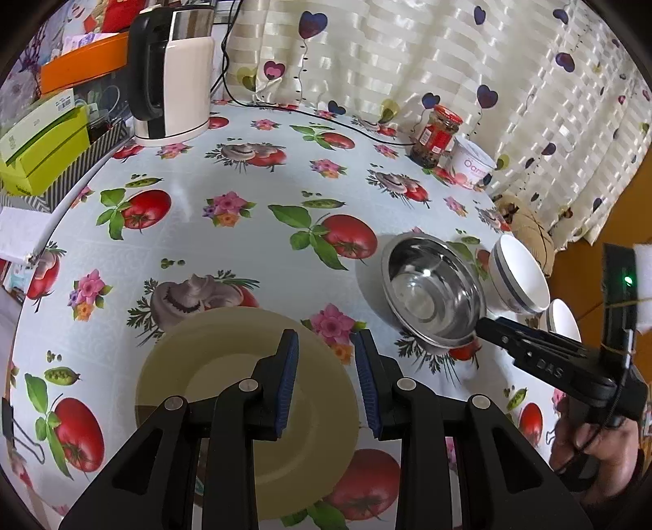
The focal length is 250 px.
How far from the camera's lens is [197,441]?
0.062 meters

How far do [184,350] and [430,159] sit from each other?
51.8 centimetres

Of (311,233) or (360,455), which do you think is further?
(311,233)

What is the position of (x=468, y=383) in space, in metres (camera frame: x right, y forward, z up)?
(0.152, 0.215, -0.116)

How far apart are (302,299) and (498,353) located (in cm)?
24.9

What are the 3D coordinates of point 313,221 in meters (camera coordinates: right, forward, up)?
(-0.013, 0.282, 0.060)

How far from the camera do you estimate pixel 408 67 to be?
385 mm

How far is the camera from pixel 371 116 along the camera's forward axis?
507mm

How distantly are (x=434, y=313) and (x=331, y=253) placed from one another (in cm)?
13.0

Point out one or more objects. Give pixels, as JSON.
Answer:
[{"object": "electric kettle", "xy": [171, 73]}]

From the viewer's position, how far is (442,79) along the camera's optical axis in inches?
15.15

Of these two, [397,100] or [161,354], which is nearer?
[161,354]

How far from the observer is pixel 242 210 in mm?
265

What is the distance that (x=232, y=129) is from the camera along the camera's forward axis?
0.370m

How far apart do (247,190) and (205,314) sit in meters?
0.181

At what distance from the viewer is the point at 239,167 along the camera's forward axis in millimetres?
306

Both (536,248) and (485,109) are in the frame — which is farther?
(536,248)

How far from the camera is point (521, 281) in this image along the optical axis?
274 mm
